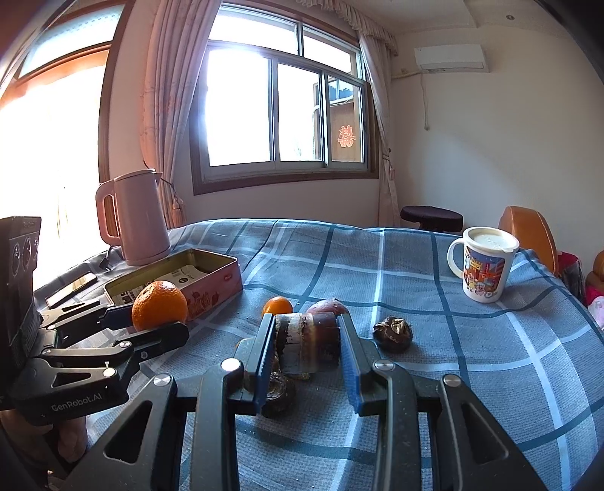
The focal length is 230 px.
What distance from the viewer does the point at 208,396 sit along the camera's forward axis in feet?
0.195

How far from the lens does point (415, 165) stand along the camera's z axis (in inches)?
85.69

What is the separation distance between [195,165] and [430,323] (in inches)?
52.21

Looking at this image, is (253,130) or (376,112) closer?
(253,130)

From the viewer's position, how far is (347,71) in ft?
5.926

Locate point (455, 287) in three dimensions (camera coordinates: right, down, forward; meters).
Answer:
(0.255, 0.046, 0.331)

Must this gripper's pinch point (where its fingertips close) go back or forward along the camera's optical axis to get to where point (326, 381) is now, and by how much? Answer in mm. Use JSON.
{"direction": "forward", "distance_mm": 61}

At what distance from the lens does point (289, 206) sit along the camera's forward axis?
65.01 inches

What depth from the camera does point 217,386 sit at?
6.4 cm

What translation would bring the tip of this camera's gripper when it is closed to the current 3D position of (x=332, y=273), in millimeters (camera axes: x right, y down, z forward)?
(47, -14, 263)

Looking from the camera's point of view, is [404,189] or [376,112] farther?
[404,189]

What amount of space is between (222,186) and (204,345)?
48.68 inches

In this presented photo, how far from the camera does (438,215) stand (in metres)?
1.735

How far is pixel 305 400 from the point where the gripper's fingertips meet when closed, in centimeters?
9.3

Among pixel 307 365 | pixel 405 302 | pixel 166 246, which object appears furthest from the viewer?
pixel 166 246

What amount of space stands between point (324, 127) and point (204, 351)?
1.960m

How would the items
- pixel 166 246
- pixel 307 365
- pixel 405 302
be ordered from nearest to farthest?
pixel 307 365 → pixel 405 302 → pixel 166 246

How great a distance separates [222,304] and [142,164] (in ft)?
3.650

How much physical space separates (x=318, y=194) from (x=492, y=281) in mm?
1652

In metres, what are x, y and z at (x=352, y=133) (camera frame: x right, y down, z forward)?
(0.482, -1.276, 2.055)

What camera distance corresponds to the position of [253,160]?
1477 mm

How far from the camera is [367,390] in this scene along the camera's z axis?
0.068 m

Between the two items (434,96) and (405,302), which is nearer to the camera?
(405,302)

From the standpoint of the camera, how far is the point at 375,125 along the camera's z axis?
2.041m

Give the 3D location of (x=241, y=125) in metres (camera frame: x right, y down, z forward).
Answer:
(-0.421, -0.904, 1.325)

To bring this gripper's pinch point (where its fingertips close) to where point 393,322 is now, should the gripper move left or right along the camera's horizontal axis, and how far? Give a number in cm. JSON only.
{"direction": "right", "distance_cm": 9.4}

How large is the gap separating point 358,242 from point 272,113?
1434mm
